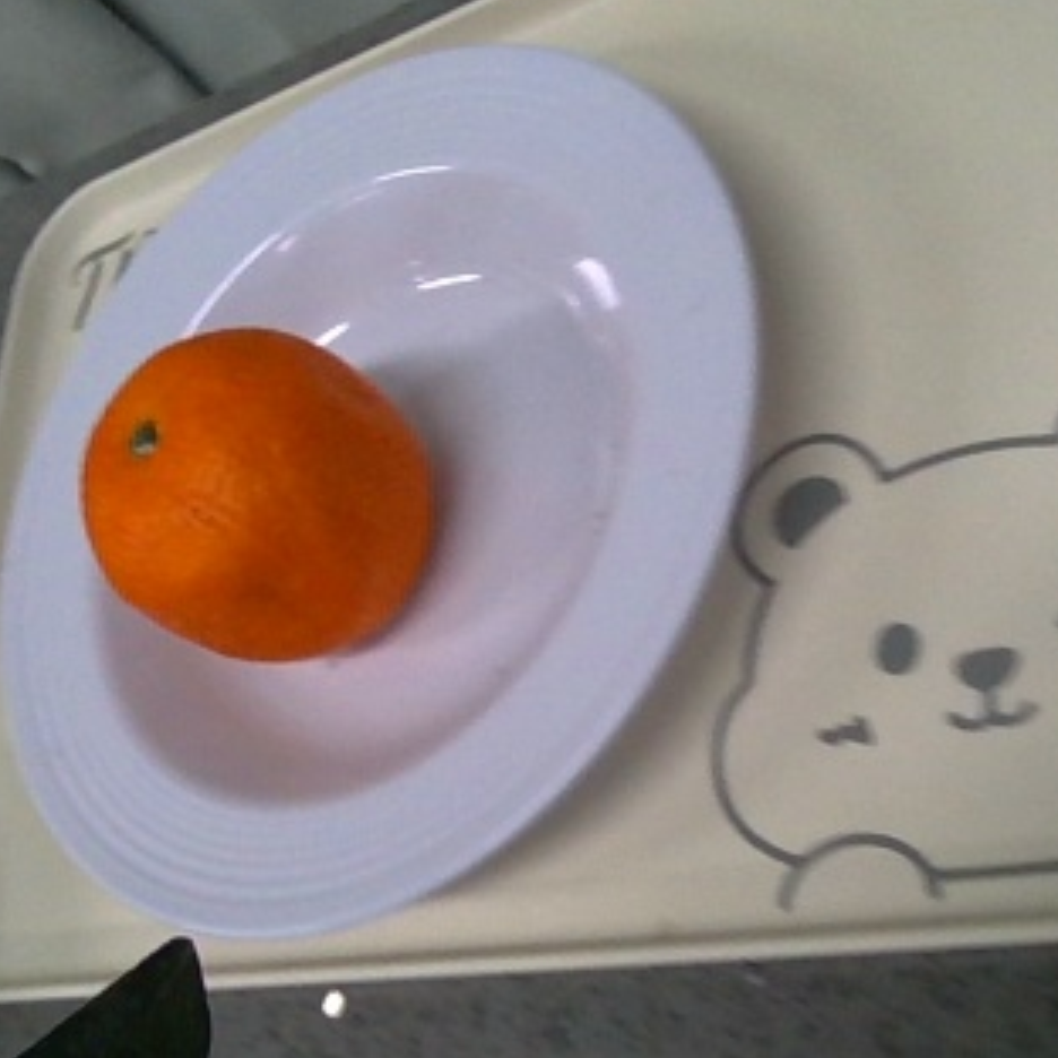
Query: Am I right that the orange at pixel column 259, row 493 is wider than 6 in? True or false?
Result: false
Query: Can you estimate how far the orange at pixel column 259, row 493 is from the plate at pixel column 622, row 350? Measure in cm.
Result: 8.6 cm
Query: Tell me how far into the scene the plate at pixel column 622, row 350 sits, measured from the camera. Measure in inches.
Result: 11.9 in
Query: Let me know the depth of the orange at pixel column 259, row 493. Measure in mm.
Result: 287 mm
